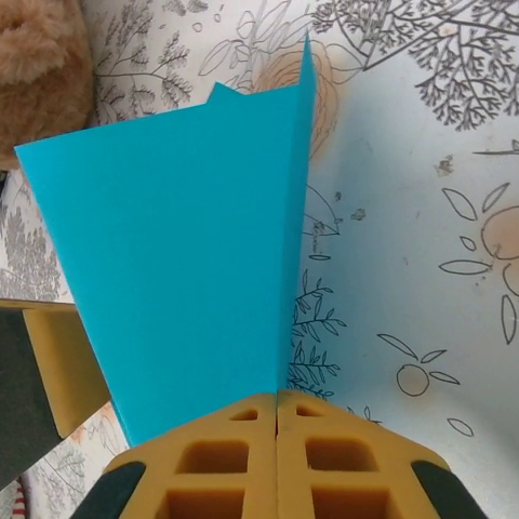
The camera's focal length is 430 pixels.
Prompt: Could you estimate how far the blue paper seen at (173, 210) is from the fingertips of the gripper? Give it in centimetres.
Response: The gap between the jaw tips and the blue paper seen at (173, 210) is about 5.2 cm.

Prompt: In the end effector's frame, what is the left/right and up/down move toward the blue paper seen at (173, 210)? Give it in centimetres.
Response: Aligning the claw with the blue paper seen at (173, 210) in the gripper's own frame takes 2.4 cm left and 3.8 cm up.

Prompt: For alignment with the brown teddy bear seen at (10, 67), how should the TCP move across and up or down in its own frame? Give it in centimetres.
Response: To line the gripper up with the brown teddy bear seen at (10, 67) in its own frame, it should move 11.4 cm left and 6.6 cm up.

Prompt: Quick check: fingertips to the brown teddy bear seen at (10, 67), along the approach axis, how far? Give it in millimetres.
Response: Measured along the approach axis, the fingertips are short of the brown teddy bear seen at (10, 67) by 129 mm.

